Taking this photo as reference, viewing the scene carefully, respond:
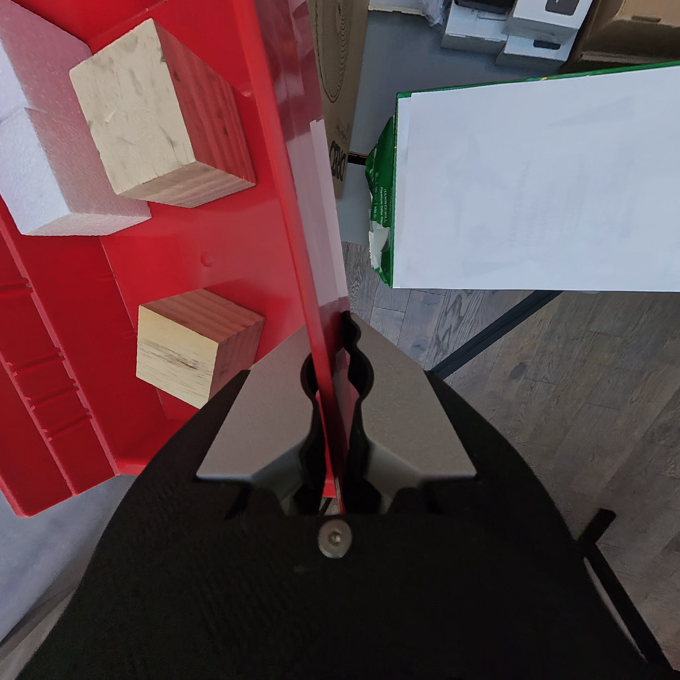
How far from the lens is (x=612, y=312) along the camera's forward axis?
1279mm

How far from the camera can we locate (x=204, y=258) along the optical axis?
191 millimetres

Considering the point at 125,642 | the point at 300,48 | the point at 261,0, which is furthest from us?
the point at 300,48

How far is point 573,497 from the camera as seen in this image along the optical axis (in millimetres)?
1691

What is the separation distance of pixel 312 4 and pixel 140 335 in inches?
13.78

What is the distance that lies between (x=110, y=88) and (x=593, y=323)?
1733mm

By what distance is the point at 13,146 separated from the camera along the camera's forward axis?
0.147 meters

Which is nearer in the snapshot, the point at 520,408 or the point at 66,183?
the point at 66,183

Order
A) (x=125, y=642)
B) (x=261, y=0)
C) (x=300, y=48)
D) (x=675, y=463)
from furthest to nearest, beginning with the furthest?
(x=675, y=463), (x=300, y=48), (x=261, y=0), (x=125, y=642)

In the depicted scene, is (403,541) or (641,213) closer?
(403,541)

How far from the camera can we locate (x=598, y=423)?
1490 millimetres

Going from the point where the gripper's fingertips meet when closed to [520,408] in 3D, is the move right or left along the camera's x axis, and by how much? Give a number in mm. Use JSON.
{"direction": "right", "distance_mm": 969}

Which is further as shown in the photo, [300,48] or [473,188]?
[473,188]

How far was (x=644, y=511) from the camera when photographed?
1647 mm

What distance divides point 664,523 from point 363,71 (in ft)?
8.742

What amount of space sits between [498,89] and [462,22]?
18.7 centimetres

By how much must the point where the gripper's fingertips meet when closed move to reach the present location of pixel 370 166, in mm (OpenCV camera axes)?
(61, -317, 392)

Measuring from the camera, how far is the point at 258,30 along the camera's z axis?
0.067 m

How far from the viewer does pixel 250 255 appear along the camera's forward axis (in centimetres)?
18.3

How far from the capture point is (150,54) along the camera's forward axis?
0.113 metres

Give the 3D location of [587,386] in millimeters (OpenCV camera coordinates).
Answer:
(1235, 235, 1426)

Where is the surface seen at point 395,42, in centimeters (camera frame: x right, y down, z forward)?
(10.0, -53.7, 51.5)

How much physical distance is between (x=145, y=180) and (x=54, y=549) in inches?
15.98

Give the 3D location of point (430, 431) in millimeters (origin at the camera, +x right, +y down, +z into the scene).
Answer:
(23, 24, 74)

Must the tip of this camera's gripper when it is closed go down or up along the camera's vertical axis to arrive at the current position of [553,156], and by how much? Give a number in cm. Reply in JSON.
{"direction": "up", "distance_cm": 24.9}

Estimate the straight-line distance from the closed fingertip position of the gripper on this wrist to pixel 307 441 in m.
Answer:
0.090

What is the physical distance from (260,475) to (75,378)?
8.36 inches
